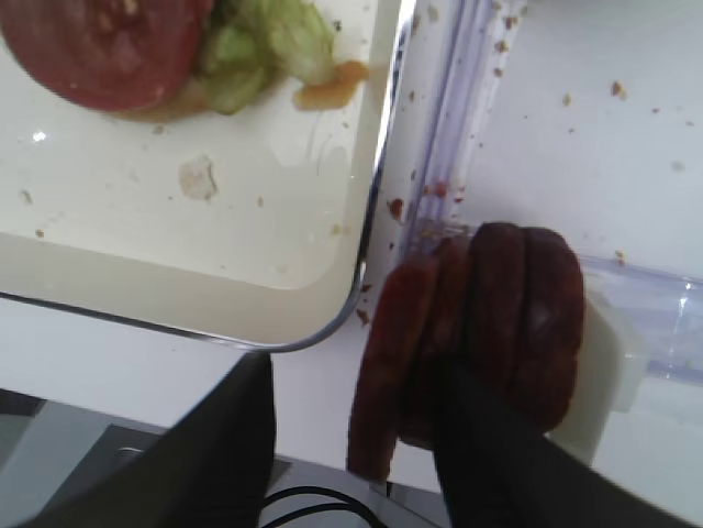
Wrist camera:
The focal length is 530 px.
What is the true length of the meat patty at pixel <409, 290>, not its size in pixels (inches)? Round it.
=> 2 inches.
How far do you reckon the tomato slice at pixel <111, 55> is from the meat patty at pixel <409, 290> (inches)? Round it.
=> 4 inches.
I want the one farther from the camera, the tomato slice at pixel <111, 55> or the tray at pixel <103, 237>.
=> The tray.
